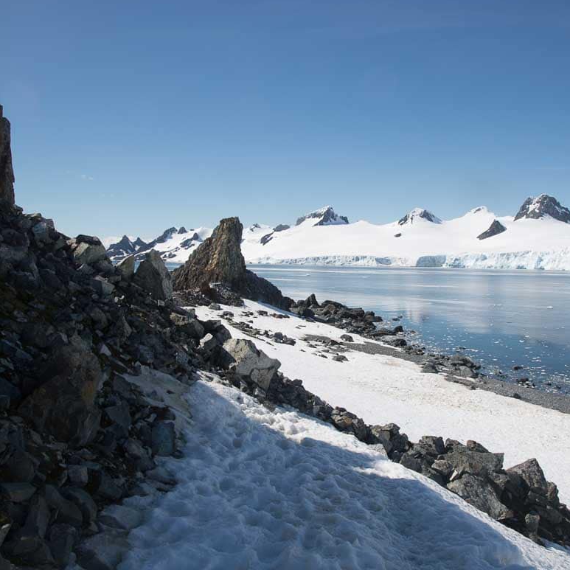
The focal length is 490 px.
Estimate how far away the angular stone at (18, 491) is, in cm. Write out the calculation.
Edges: (2, 490), (36, 490)
Physical size ≈ 32.5 cm
Size in pixels = 36 - 2 = 34 px
Depth = focal length * physical size / size in pixels = 490 * 32.5 / 34 = 468.4 cm
